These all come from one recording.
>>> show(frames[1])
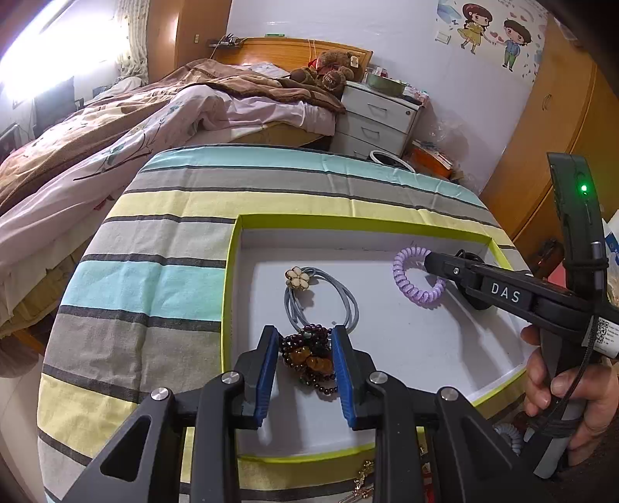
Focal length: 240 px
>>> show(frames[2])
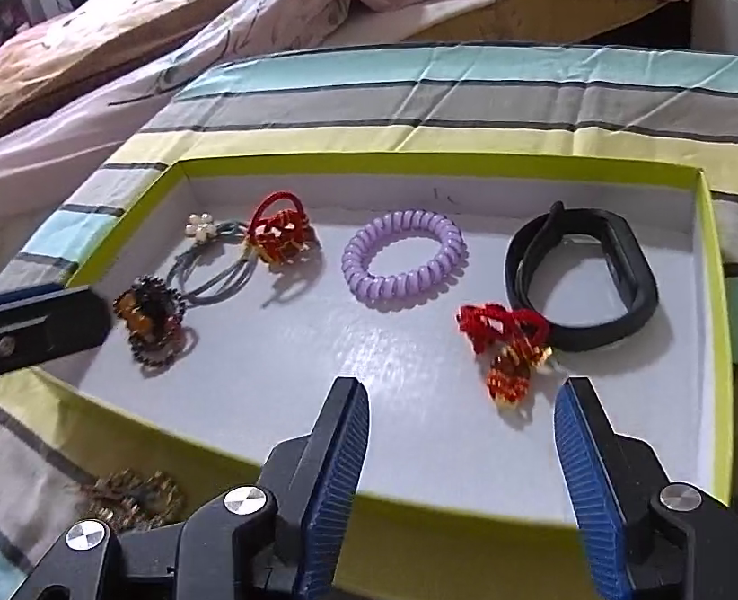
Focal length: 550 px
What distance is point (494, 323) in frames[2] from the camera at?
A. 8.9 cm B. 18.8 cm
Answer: B
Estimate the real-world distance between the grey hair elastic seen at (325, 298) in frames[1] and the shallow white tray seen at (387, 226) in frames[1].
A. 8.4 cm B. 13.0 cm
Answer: A
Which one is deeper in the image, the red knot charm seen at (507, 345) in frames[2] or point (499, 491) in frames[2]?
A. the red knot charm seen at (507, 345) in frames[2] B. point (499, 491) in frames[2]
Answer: A
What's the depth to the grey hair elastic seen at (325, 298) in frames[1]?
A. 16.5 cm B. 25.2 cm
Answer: A
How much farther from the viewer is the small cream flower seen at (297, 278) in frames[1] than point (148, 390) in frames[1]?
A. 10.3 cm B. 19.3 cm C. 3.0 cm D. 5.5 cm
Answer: D
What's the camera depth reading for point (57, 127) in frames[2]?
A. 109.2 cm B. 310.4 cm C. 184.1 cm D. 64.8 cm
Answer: D
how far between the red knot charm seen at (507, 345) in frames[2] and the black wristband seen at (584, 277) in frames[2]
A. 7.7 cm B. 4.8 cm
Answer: B
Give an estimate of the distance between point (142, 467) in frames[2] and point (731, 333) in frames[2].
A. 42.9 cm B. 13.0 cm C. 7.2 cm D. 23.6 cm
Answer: D
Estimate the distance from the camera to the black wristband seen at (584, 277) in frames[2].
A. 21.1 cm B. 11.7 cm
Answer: A
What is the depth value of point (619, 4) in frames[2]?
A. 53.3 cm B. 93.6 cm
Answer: B
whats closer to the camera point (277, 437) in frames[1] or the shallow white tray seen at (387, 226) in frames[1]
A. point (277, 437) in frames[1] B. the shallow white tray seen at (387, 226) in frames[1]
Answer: A
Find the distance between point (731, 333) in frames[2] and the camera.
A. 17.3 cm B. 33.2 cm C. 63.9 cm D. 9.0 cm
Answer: A
